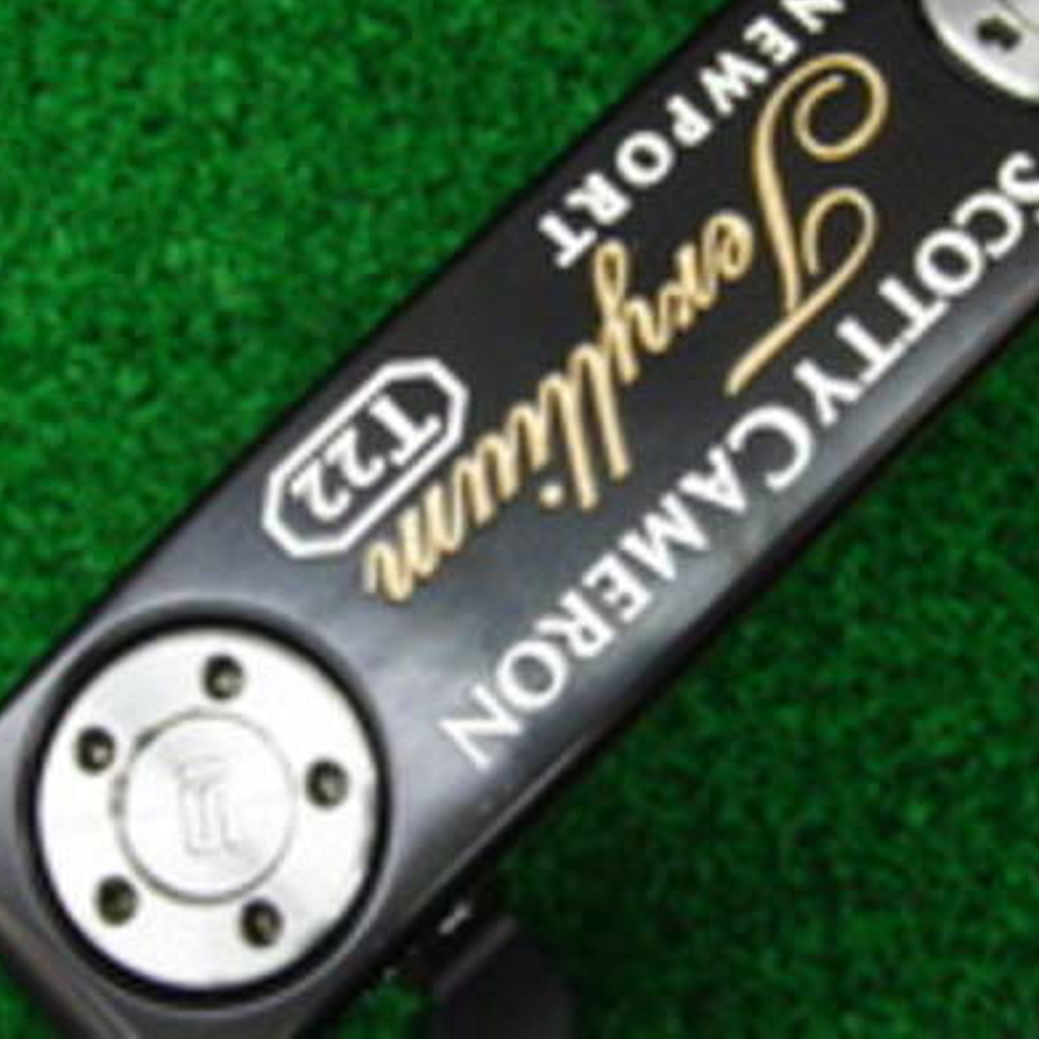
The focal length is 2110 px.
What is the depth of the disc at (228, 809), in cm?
12.9
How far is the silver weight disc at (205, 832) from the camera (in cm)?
12.9
